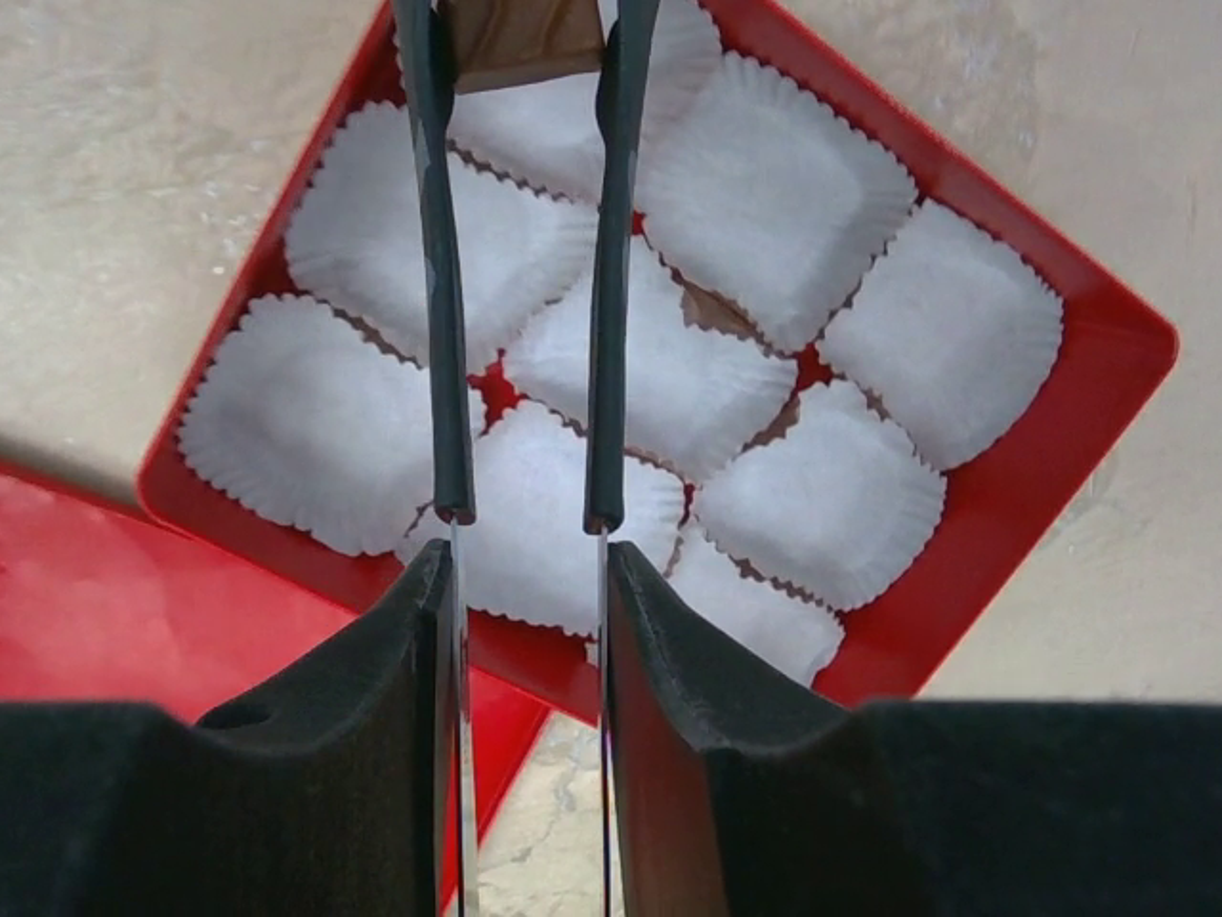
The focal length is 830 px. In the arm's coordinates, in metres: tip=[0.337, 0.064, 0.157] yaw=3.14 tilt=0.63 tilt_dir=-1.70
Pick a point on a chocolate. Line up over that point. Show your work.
Chocolate: at (524, 39)
Spot straight below the gripper: (500, 415)
Gap right in the image: about 0.002 m
Gap up in the image: about 0.095 m
Image right, in the arm's axes = (cos(yaw), sin(yaw)) = (cos(3.14), sin(3.14)) = (-1.000, 0.002)
Image up, in the arm's axes = (-sin(yaw), cos(yaw)) = (-0.002, -1.000)
Move = gap right * image right + gap up * image up = 0.002 * (-1.000, 0.002) + 0.095 * (-0.002, -1.000) = (-0.002, -0.095) m
New position = tip + move = (0.337, 0.064) + (-0.002, -0.095) = (0.335, -0.031) m
Distance to move = sqrt((-0.002)^2 + (-0.095)^2) = 0.095 m
Lined up already (within 0.02 m)? 0.095 >= 0.02, so no
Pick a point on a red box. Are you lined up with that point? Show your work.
Red box: at (1012, 488)
Spot straight below the gripper: (500, 415)
Gap right in the image: about 0.174 m
Gap up in the image: about -0.026 m
Image right, in the arm's axes = (cos(yaw), sin(yaw)) = (cos(3.14), sin(3.14)) = (-1.000, 0.002)
Image up, in the arm's axes = (-sin(yaw), cos(yaw)) = (-0.002, -1.000)
Move = gap right * image right + gap up * image up = 0.174 * (-1.000, 0.002) + (-0.026) * (-0.002, -1.000) = (-0.174, 0.026) m
New position = tip + move = (0.337, 0.064) + (-0.174, 0.026) = (0.163, 0.090) m
Distance to move = sqrt((-0.174)^2 + 0.026^2) = 0.176 m
Lined up (within 0.02 m)? 0.176 >= 0.02, so no
